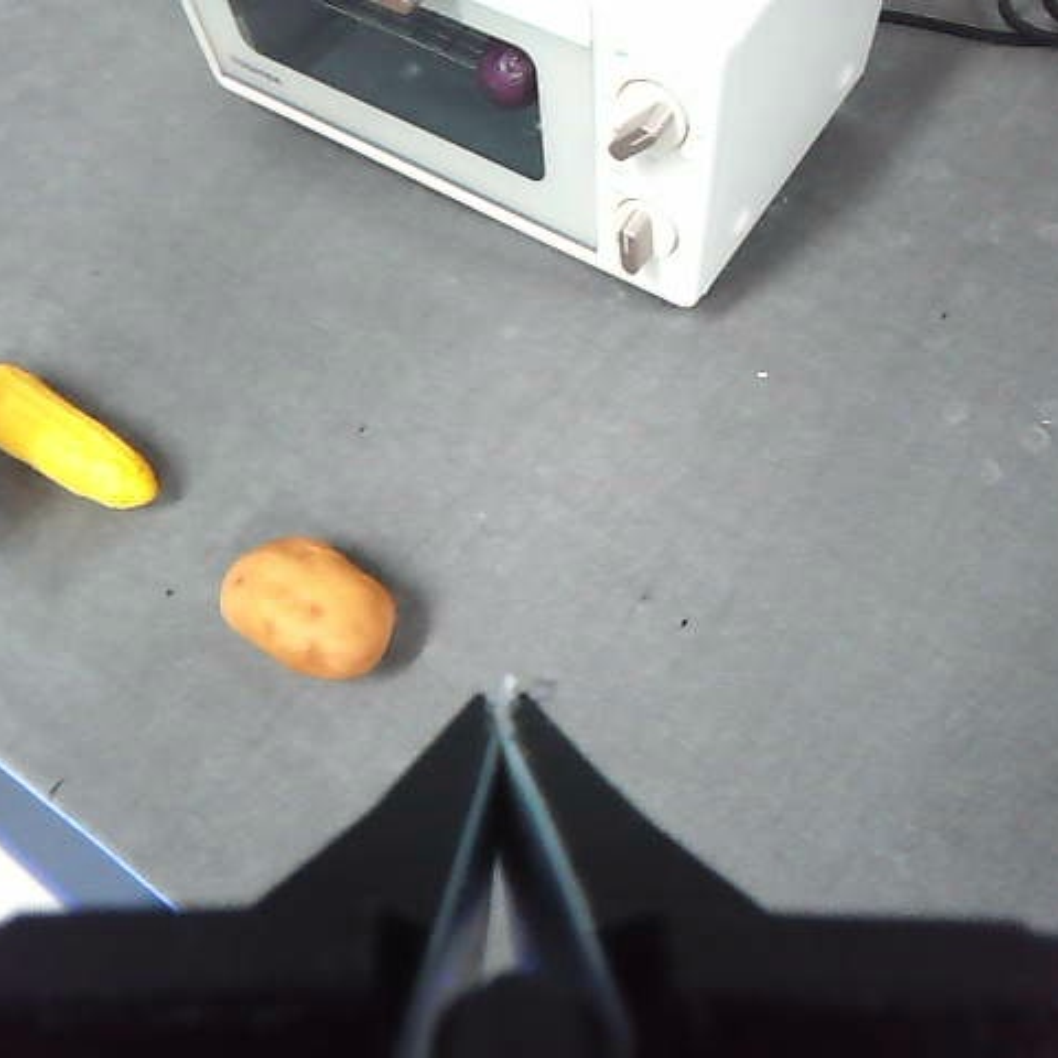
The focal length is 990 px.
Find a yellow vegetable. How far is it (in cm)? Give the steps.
Location: (14, 408)
Edge pixels: (38, 471), (82, 410)
Size in pixels = √((82 − 38)² + (471 − 410)²) = 75 px
Real size ≈ 4.1 cm
Distance = focal length × real size / size in pixels = 990 × 4.1 / 75 = 54.1 cm
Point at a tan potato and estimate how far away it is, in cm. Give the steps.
Location: (294, 594)
Edge pixels: (240, 557), (381, 658)
Size in pixels = √((381 − 240)² + (658 − 557)²) = 173 px
Real size ≈ 8.8 cm
Distance = focal length × real size / size in pixels = 990 × 8.8 / 173 = 50.4 cm
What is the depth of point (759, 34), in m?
0.423
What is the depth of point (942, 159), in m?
0.617
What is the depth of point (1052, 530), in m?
0.516
